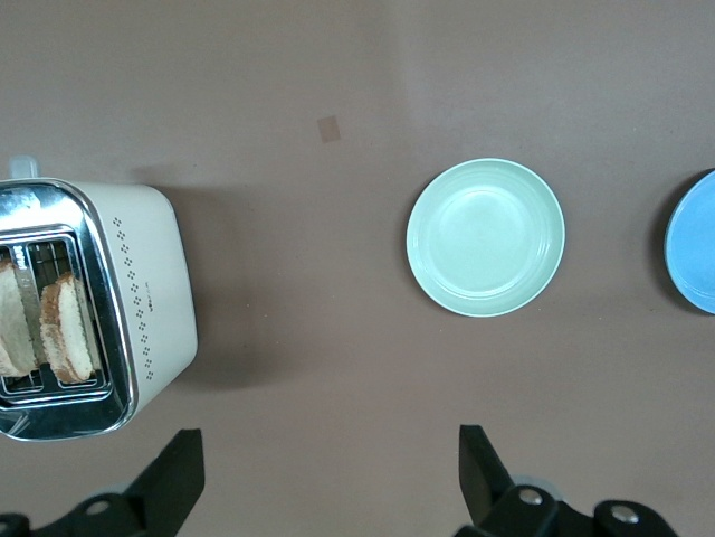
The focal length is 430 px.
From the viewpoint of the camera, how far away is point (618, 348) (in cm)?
59.0

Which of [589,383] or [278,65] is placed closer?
[278,65]

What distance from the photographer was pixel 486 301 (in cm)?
56.8

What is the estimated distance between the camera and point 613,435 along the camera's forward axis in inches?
24.10

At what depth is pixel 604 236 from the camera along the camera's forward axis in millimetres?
565

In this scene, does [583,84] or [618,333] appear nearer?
[583,84]

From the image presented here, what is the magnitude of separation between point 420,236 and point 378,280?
0.081 metres

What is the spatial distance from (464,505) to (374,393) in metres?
0.220

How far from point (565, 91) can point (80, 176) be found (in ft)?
2.054

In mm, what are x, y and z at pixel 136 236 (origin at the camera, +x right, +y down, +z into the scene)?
(-232, -38, 446)

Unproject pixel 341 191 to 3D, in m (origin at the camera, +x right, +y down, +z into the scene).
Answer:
(-0.025, -0.104, 0.557)

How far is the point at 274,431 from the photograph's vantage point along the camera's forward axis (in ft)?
2.013

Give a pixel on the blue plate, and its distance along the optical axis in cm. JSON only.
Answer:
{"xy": [695, 242], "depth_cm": 55.5}

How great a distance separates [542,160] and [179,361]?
0.515 meters

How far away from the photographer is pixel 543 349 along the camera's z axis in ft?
1.939

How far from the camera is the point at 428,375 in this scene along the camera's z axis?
598 mm

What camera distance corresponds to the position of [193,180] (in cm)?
55.6

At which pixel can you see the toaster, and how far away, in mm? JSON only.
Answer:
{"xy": [134, 301], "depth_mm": 427}

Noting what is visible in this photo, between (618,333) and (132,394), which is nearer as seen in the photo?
(132,394)
